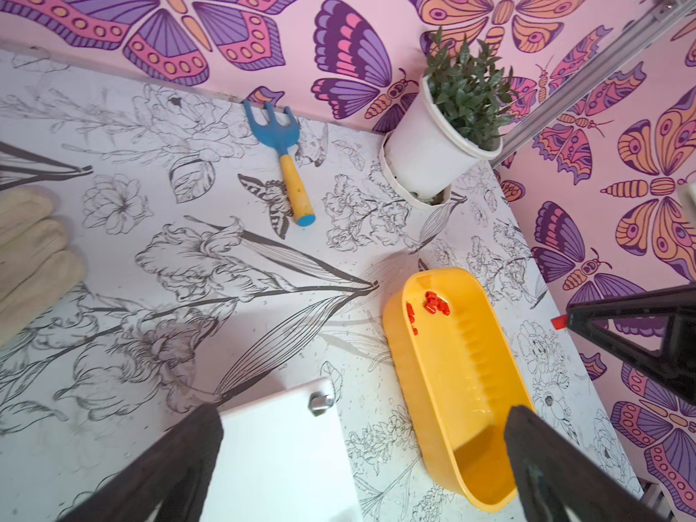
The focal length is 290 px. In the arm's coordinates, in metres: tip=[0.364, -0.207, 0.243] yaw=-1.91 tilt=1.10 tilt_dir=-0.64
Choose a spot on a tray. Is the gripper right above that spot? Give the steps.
Tray: at (461, 381)
Where the gripper would land: (269, 434)
Offset right in the image ~ 0.293 m
Offset up in the image ~ 0.068 m
Image right, in the arm's axes = (cos(yaw), sin(yaw)) = (cos(-1.91), sin(-1.91)) = (-0.333, -0.943)
Image up, in the arm's axes = (-sin(yaw), cos(yaw)) = (0.943, -0.333)
Move = offset right * image right + offset up * image up = 0.293 * (-0.333, -0.943) + 0.068 * (0.943, -0.333) = (-0.033, -0.299) m
Target = tip + move = (0.364, -0.207) + (-0.033, -0.299) = (0.331, -0.506) m
Distance to move = sqrt((-0.033)**2 + (-0.299)**2) = 0.301 m
Lined up (within 0.02 m)? 0.301 >= 0.02, so no
